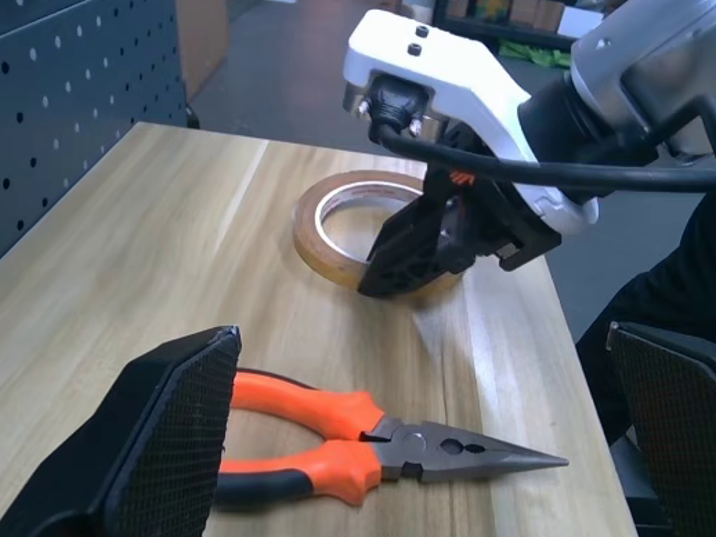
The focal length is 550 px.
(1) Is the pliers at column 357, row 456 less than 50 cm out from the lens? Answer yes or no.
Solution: yes
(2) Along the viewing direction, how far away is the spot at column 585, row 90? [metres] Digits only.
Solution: 0.19
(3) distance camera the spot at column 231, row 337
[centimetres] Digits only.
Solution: 10
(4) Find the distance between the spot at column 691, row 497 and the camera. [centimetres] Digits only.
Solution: 7
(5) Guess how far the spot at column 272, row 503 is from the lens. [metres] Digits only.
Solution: 0.18
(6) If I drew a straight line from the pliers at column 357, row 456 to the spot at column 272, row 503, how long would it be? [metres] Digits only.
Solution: 0.03
